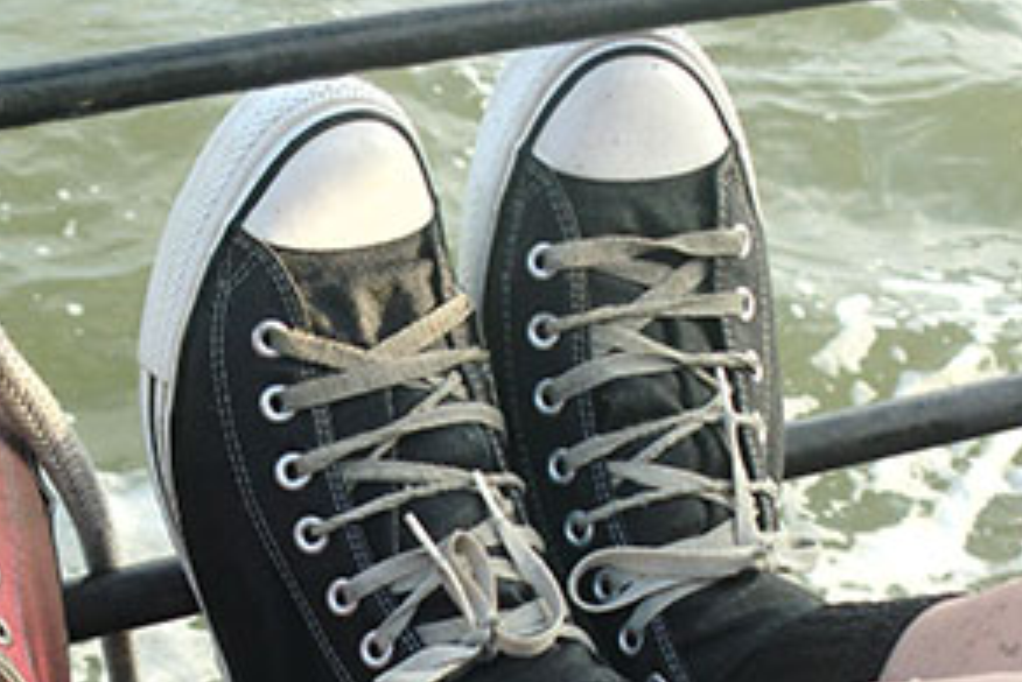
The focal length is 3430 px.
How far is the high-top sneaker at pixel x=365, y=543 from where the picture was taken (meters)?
1.024
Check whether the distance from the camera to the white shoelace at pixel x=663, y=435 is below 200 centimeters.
Yes
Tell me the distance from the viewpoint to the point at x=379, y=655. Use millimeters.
1001
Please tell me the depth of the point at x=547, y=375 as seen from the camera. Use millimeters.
1101
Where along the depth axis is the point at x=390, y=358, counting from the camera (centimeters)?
106.1
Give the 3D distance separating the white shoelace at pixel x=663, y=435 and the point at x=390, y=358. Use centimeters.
9.1
